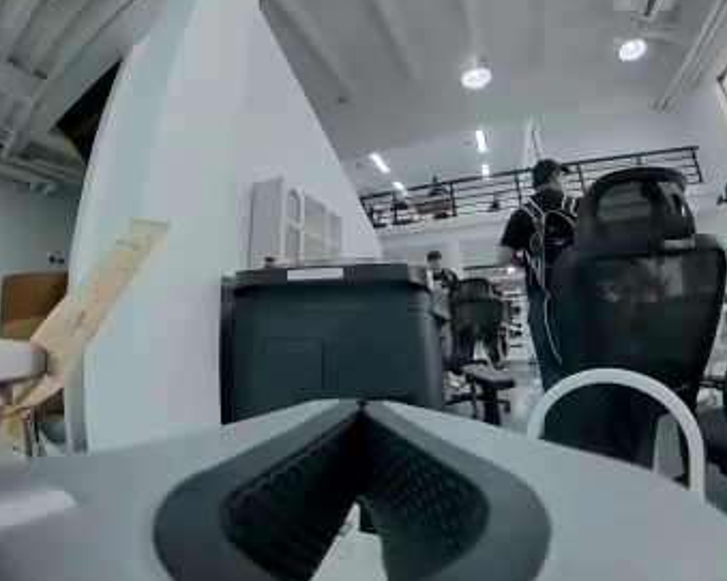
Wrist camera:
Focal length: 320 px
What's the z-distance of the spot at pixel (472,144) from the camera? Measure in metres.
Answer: 5.34
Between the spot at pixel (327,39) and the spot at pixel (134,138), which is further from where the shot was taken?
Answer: spot at pixel (327,39)
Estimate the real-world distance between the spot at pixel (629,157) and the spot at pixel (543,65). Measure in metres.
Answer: 2.15
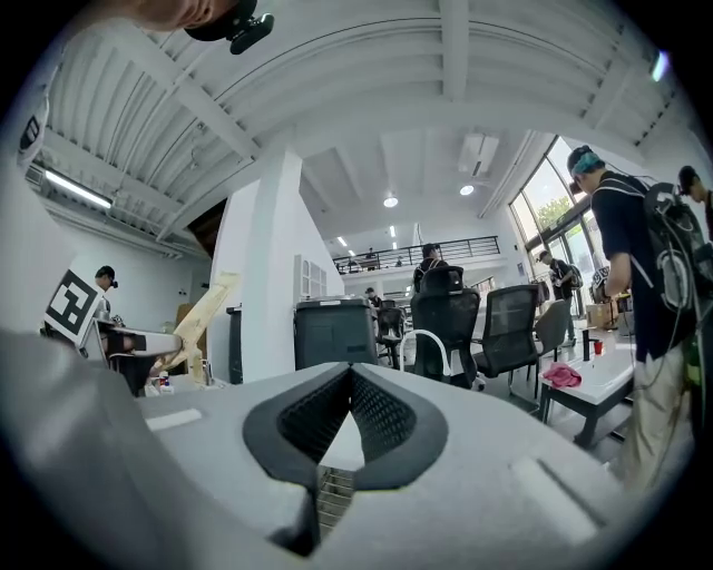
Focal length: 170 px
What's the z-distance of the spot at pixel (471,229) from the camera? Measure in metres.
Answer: 5.27
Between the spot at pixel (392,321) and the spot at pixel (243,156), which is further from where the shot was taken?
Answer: spot at pixel (392,321)
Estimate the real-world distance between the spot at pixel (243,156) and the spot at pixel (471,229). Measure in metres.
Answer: 6.76
